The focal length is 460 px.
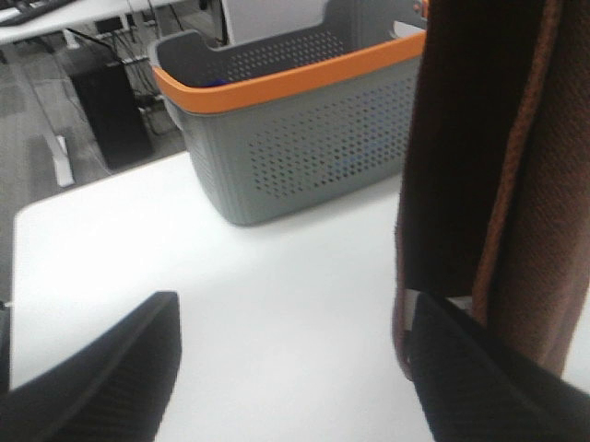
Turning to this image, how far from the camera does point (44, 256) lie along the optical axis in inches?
18.20

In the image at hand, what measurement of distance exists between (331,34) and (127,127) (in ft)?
4.651

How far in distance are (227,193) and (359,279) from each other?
0.147m

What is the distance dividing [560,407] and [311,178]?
390mm

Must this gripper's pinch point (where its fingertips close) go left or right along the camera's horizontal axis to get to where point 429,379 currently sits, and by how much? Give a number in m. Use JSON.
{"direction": "right", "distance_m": 0.031}

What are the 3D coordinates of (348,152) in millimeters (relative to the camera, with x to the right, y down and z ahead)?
(54, -53, 460)

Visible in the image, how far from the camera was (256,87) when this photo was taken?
382 millimetres

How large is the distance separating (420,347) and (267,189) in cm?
33.4

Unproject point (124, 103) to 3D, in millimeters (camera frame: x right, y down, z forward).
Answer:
(-661, -395, 1801)

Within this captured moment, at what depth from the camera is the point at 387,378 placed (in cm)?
31.8

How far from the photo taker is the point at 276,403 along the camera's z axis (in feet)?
1.025

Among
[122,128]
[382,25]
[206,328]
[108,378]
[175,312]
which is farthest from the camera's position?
[122,128]

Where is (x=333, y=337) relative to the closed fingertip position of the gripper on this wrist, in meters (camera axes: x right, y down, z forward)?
(0.028, 0.068, 0.224)

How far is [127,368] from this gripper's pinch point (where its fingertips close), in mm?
47

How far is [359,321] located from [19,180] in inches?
76.31

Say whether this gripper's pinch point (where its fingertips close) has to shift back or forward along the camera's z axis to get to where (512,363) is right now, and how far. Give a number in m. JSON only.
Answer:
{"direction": "back", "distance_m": 0.037}

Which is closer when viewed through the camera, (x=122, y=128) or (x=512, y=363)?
(x=512, y=363)

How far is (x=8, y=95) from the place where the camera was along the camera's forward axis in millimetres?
2418

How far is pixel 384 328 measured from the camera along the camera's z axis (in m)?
0.349

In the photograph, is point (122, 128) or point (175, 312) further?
point (122, 128)

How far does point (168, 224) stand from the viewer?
47.3 centimetres

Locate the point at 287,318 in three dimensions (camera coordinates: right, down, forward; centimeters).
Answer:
(-0.6, 8.8, 35.9)

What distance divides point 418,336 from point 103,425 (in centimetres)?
7.2

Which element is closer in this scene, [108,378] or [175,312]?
[108,378]

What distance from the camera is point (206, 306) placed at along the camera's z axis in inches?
15.02

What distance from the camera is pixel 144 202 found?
0.503 meters

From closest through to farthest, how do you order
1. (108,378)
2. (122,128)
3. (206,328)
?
(108,378)
(206,328)
(122,128)
